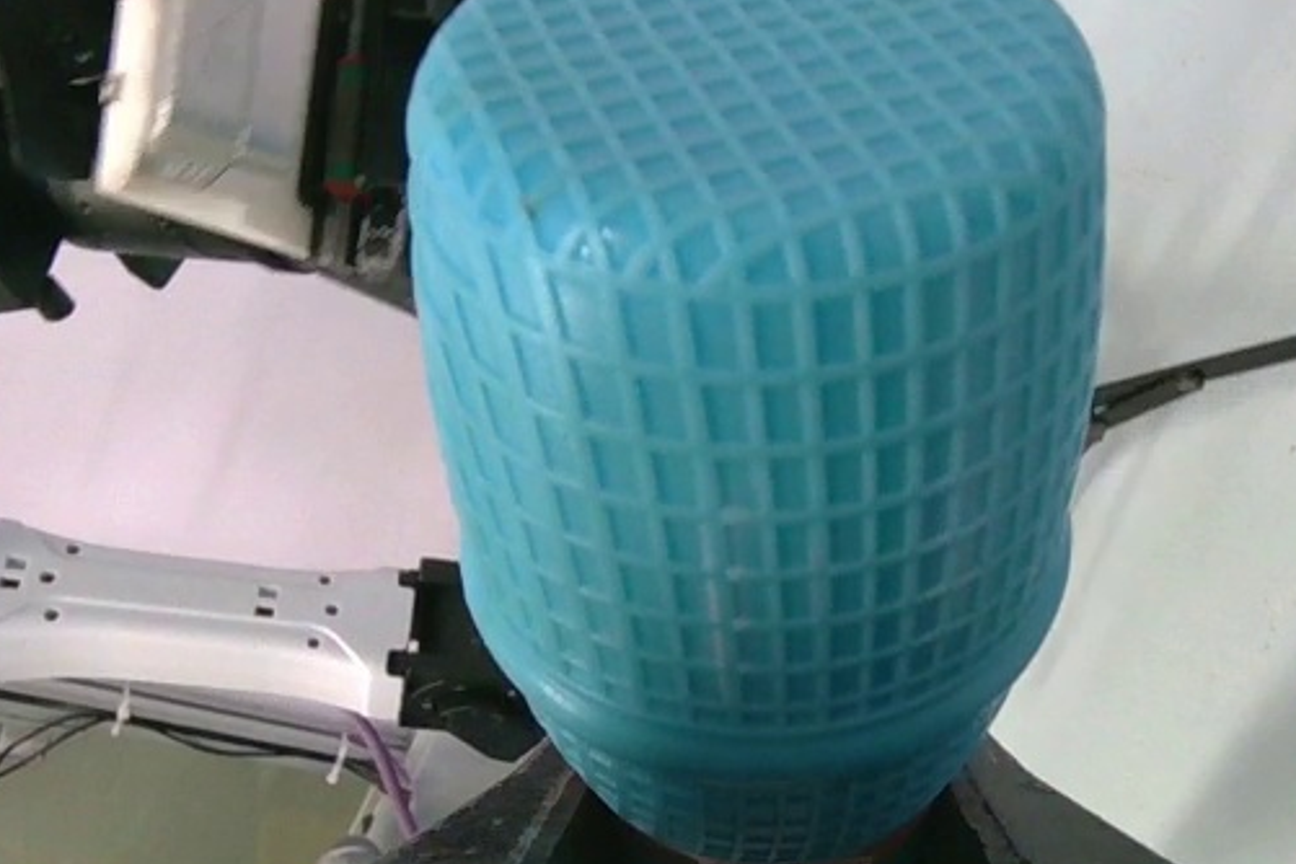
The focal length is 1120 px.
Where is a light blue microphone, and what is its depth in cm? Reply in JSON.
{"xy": [759, 140], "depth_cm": 5.8}
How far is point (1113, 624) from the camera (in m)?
0.41
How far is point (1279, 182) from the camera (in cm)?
40.4
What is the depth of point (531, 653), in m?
0.08
